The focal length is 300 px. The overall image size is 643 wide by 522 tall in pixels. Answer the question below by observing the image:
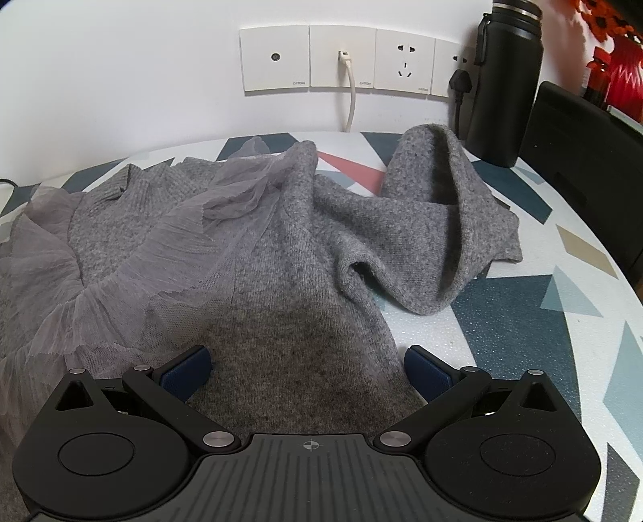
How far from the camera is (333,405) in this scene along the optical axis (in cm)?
13.4

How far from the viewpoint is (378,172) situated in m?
0.296

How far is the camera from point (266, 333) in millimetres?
159

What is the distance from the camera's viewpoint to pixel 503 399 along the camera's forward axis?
0.245ft

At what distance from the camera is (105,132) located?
340 mm

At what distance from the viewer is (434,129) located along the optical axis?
0.758 feet

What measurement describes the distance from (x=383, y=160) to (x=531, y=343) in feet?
0.805

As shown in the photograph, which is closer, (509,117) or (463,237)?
(463,237)

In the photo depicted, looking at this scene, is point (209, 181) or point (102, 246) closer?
point (102, 246)

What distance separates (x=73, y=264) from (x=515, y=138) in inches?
19.91

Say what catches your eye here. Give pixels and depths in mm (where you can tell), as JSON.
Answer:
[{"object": "table", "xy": [523, 321], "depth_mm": 170}, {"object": "white cable", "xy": [351, 96]}, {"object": "grey knit sweater", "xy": [281, 257], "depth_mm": 190}, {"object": "dark box", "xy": [582, 161]}, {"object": "black bottle", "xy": [508, 80], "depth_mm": 249}]

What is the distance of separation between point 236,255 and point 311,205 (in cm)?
6.3

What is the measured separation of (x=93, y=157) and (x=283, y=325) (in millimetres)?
439

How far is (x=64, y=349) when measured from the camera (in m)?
0.128

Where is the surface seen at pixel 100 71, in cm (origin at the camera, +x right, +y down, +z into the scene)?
(-28.7, -29.1, 27.1)

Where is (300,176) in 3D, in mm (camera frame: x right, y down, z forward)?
(-6, -79, 222)

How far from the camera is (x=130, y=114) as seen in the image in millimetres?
330

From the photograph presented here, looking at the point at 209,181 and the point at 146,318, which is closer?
the point at 146,318
